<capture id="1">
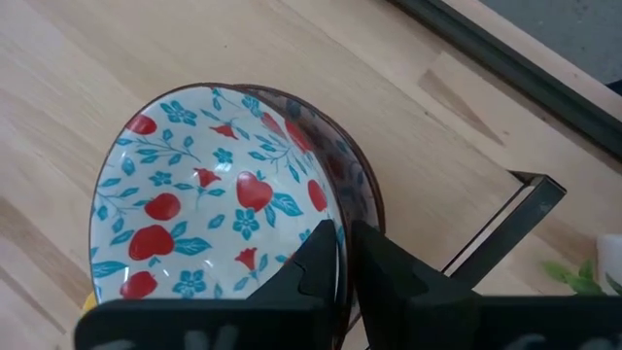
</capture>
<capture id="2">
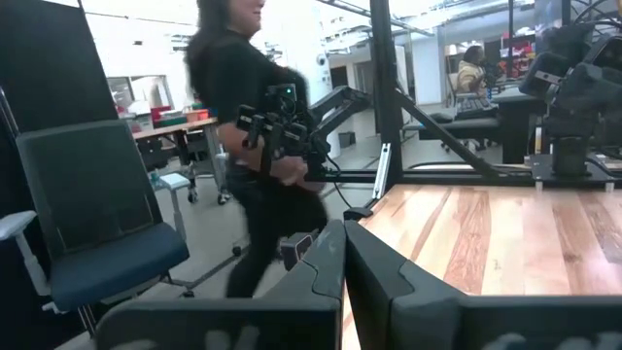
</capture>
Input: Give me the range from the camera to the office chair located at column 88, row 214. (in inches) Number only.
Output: 49.7
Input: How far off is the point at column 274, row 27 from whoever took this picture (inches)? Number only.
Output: 165.8
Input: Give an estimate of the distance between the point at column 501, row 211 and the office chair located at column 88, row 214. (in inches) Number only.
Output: 56.3
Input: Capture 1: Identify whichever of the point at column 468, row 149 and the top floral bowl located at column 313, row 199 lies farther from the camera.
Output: point at column 468, row 149
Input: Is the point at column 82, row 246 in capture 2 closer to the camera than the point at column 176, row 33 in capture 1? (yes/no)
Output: no
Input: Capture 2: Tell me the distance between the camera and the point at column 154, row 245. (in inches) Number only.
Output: 48.1
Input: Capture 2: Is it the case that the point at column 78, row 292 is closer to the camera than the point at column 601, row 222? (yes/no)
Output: no
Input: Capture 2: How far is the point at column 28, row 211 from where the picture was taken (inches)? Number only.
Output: 50.0
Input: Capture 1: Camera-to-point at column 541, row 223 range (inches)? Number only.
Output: 11.7
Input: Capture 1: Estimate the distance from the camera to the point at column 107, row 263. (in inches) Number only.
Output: 5.3
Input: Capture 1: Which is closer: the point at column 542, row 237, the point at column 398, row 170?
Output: point at column 398, row 170
